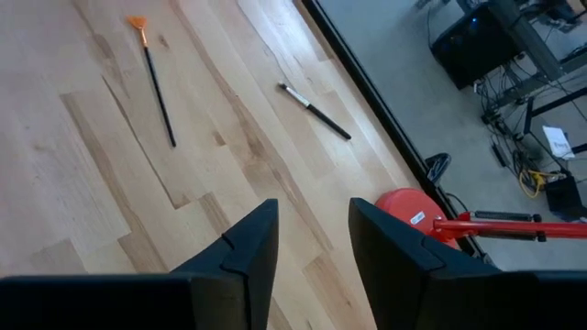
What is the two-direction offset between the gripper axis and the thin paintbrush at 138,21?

Shift 20.0 cm to the left and 9.0 cm up.

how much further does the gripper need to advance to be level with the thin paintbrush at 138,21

30.4 cm ahead.

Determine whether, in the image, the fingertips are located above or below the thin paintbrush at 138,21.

The fingertips appear below the thin paintbrush at 138,21 in the image.

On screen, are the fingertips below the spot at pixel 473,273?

No.

